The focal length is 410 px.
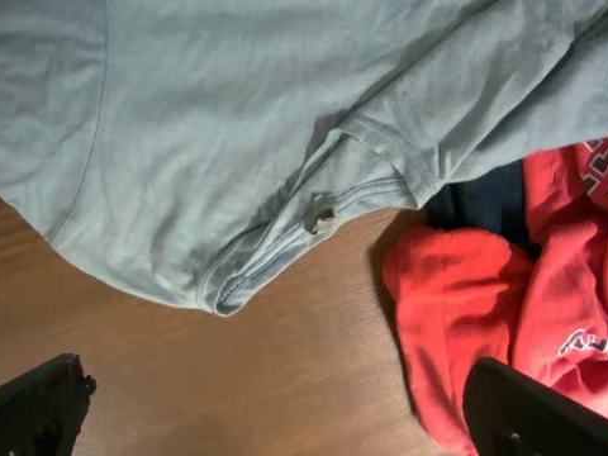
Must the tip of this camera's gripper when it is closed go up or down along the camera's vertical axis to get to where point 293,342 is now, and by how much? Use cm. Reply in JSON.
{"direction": "down", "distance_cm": 5.8}

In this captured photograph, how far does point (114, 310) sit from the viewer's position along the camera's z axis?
1.009ft

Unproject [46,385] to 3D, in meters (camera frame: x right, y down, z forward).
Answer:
(-0.050, 0.031, 0.076)

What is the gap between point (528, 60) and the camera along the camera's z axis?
0.28 metres

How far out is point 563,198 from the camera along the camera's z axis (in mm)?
309

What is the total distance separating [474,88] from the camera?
11.45 inches

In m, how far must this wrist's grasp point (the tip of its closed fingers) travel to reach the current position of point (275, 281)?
0.23

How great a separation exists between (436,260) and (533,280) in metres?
0.07

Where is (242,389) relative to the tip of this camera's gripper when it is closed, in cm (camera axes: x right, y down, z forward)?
(-4.4, 9.8, 23.9)

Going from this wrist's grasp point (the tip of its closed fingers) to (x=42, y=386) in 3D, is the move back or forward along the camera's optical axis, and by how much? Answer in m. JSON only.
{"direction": "back", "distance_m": 0.020}

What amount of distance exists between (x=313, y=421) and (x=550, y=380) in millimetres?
191

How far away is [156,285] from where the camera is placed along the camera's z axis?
1.007 ft

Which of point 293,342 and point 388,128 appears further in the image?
point 293,342

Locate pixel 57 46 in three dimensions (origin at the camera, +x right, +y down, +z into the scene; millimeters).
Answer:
(-169, -125, 268)

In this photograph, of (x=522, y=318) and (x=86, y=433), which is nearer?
(x=522, y=318)

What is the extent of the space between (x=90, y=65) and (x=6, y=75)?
0.190 ft

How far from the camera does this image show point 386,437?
359 millimetres

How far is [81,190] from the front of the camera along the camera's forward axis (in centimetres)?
28.6

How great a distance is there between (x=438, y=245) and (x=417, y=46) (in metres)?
0.14

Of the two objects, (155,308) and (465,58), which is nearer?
(465,58)

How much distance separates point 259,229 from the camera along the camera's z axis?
31.0cm

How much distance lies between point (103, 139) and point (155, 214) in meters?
0.06

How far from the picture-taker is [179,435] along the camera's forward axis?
334 mm

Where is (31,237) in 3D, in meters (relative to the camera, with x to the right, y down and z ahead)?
(-0.202, 0.007, 0.289)

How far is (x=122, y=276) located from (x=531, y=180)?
1.014 feet
